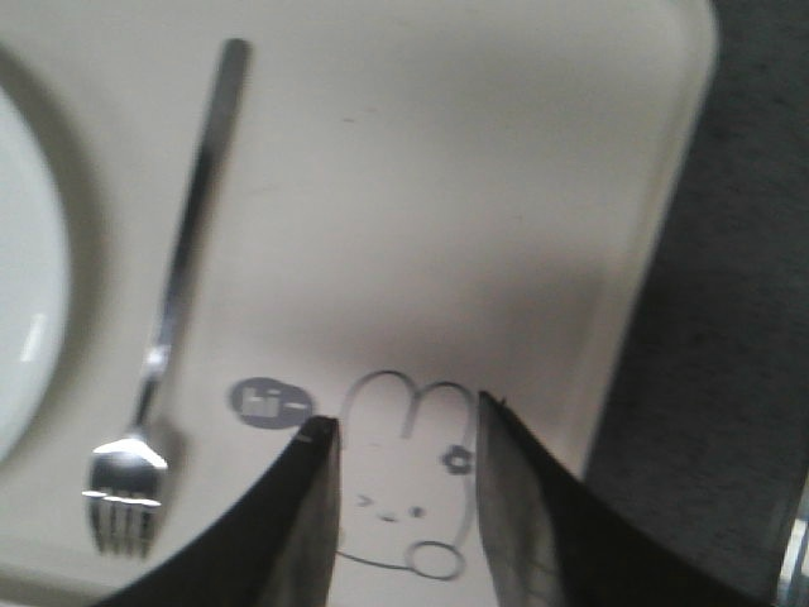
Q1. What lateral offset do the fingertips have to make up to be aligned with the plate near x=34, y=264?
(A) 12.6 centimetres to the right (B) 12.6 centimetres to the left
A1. B

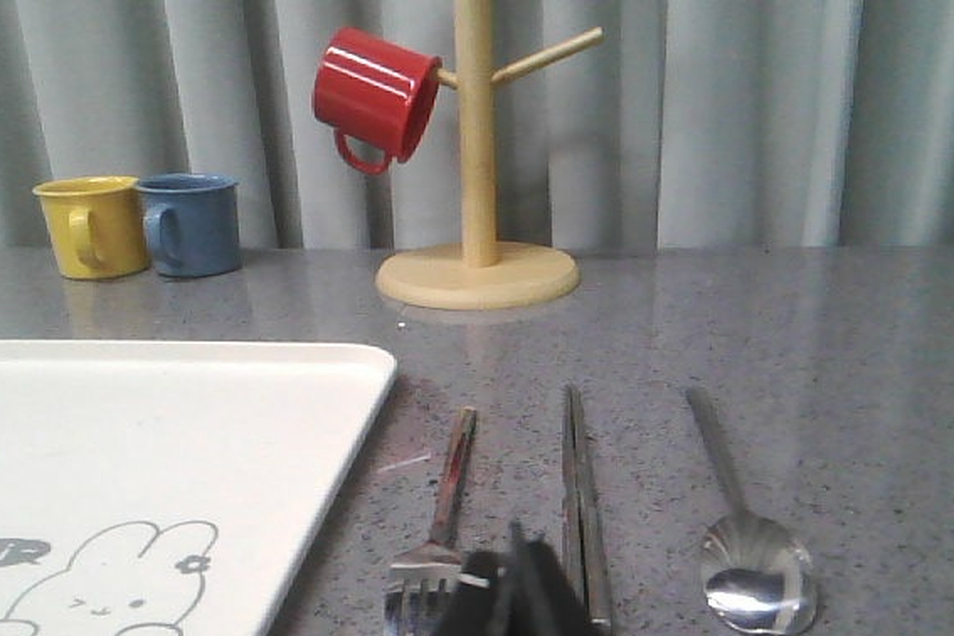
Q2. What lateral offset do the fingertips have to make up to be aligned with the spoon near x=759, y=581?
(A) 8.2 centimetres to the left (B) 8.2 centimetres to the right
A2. B

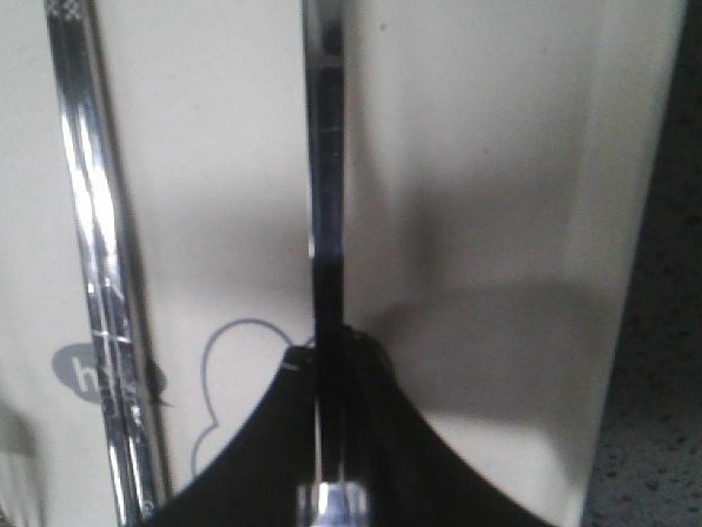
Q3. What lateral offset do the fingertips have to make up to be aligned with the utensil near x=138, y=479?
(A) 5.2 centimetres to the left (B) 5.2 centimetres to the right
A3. A

